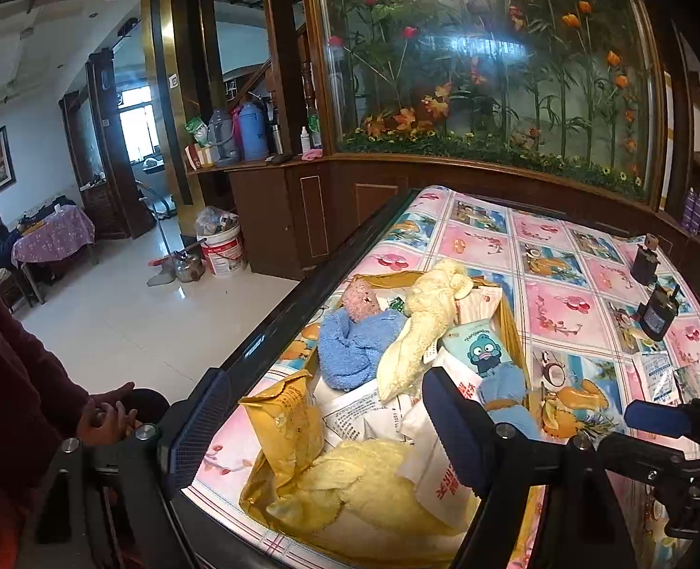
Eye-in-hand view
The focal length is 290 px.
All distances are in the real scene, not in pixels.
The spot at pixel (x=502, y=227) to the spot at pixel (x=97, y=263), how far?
371.5 cm

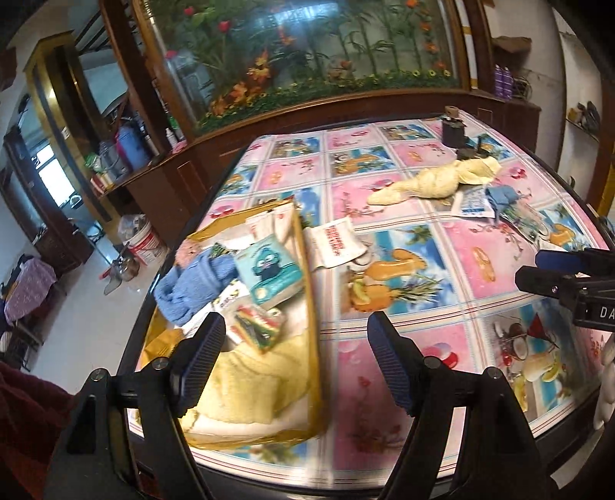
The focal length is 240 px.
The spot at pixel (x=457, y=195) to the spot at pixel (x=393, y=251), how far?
16.2 cm

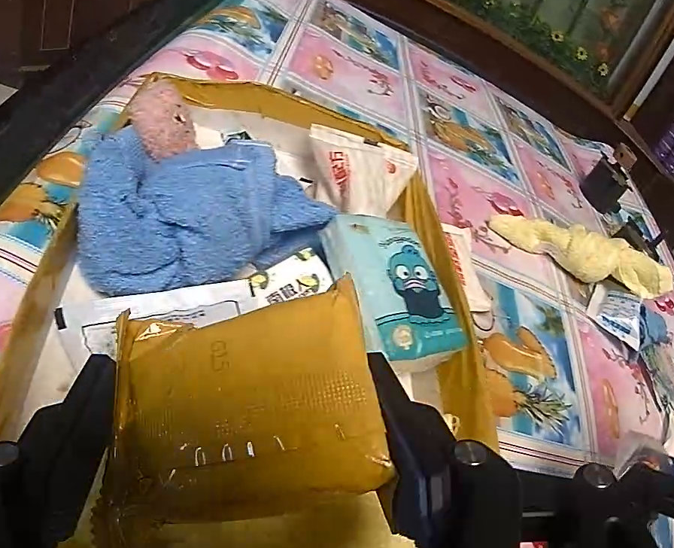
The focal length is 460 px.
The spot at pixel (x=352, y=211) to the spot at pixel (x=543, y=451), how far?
19.7 cm

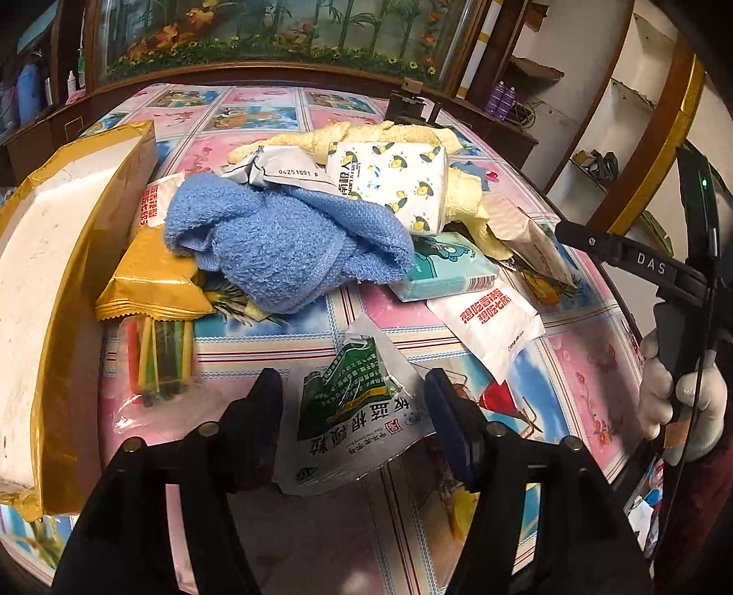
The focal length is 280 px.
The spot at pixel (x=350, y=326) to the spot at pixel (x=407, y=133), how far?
20.7 cm

